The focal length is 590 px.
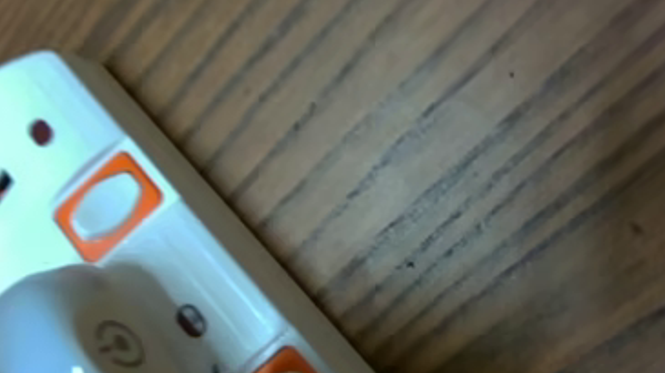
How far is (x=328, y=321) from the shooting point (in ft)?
0.42

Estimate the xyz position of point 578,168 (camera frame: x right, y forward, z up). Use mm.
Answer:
(46, 118, 3)

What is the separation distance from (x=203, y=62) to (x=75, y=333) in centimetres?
7.5

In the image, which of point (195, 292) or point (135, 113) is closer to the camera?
point (195, 292)

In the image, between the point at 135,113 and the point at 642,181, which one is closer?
the point at 642,181

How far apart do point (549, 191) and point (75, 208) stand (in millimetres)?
97

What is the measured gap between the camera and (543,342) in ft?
0.40

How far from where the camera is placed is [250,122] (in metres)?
0.14

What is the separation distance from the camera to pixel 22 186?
126mm

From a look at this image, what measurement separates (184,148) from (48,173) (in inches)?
1.29

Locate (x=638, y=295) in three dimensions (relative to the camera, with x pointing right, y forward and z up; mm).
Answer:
(55, 116, -20)

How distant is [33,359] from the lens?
86 millimetres

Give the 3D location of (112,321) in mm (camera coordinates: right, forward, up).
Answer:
(-38, 97, -23)

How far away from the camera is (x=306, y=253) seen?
0.438 feet

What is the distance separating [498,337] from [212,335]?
5.7 centimetres

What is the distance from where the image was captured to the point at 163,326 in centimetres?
11.2

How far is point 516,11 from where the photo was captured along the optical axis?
121 millimetres

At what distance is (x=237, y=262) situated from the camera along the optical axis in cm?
11.9

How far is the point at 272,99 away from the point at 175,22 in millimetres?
33

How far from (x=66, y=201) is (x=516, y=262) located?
0.10 m
